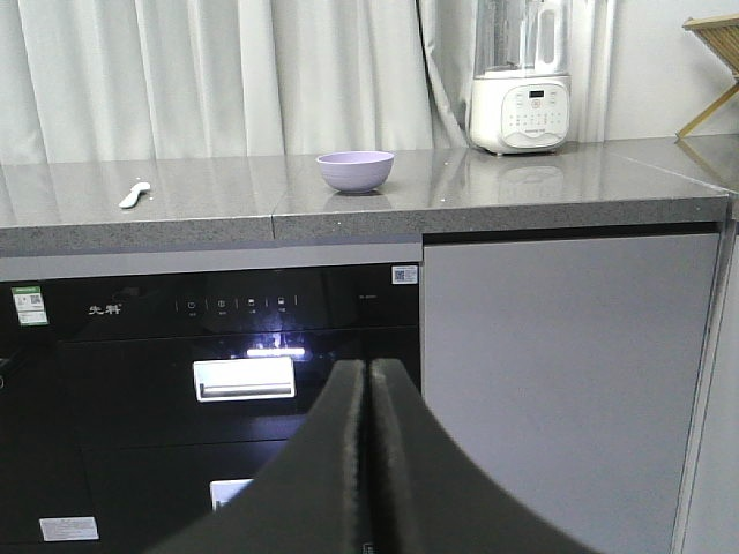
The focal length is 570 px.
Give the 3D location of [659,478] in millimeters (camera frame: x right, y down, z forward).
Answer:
(518, 392, 1037)

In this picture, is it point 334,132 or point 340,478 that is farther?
point 334,132

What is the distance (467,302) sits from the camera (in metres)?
0.922

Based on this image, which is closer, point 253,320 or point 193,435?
point 253,320

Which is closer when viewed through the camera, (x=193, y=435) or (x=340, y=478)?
(x=340, y=478)

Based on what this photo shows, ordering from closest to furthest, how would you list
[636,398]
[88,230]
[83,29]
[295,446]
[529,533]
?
[529,533] < [295,446] < [88,230] < [636,398] < [83,29]

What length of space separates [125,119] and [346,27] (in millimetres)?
594

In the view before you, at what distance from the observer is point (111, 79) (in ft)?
4.617

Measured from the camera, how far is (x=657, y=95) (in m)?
1.438

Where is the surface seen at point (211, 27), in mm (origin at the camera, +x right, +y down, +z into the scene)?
(-371, -550, 1377)

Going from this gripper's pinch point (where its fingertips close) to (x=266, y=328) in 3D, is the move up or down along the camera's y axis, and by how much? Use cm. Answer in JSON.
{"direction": "down", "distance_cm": 8.3}

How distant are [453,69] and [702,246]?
78.6 cm

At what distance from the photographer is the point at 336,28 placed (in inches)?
54.44

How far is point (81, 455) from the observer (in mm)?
1007

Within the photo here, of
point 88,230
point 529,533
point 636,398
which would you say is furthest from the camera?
point 636,398

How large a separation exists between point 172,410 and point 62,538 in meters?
0.352

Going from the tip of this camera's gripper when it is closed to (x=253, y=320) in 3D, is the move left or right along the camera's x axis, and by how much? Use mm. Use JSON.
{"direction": "left", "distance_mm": 186}

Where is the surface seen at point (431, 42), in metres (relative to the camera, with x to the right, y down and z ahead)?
(0.150, -0.520, 1.388)

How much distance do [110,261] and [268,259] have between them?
0.790 feet

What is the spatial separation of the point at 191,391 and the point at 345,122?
0.782 m

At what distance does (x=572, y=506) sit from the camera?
1058 millimetres

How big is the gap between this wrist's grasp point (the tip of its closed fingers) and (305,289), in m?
0.804

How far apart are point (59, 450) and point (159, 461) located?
0.169 meters

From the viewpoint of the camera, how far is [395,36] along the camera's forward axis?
1.400m

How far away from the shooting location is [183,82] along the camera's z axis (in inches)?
56.25

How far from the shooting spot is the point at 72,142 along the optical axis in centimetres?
146.5

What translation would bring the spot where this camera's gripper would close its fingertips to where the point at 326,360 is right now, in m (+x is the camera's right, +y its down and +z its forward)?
(-0.071, 0.140, 0.840)
